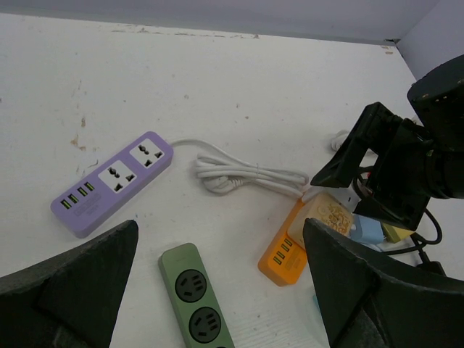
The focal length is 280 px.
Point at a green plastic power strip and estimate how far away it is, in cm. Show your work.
Location: (201, 322)
Endpoints: (174, 308), (214, 294)
Size in pixels = √((214 − 174)² + (308 − 294)²) = 42 px
Actual size ≈ 4.7 cm
Distance from the camera = focal length × actual size ÷ size in pixels = 280 × 4.7 ÷ 42 = 31.3 cm
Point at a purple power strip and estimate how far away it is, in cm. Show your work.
Location: (83, 206)
Endpoints: (63, 223), (162, 139)
Size in pixels = √((162 − 63)² + (223 − 139)²) = 130 px
Actual size ≈ 15.6 cm
Distance from the camera = focal length × actual size ÷ size in pixels = 280 × 15.6 ÷ 130 = 33.6 cm
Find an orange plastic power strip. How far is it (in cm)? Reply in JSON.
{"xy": [284, 260], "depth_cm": 37.5}
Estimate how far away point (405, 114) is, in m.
0.660
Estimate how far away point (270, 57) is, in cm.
58.1
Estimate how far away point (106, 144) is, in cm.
39.1
